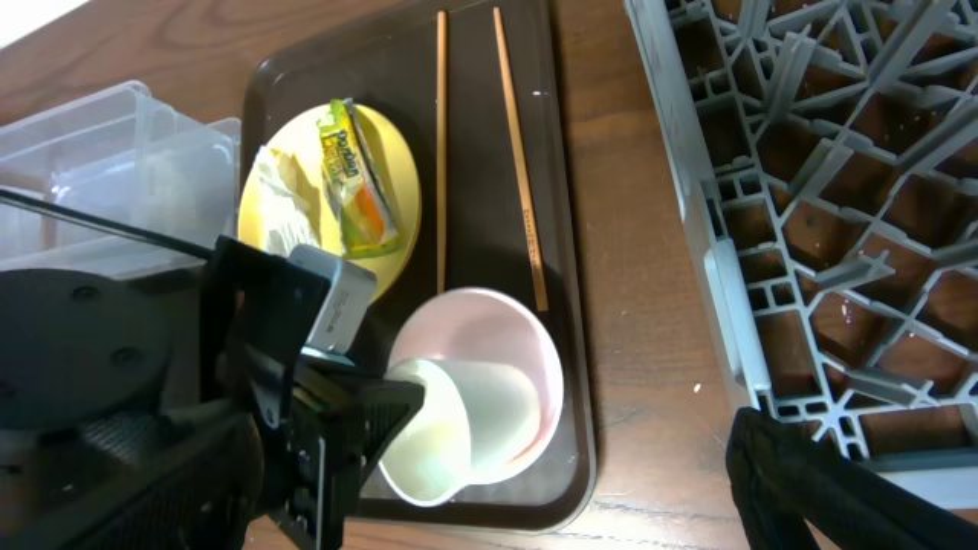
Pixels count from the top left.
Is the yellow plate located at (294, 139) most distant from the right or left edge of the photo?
right

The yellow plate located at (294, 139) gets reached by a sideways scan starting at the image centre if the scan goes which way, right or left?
left

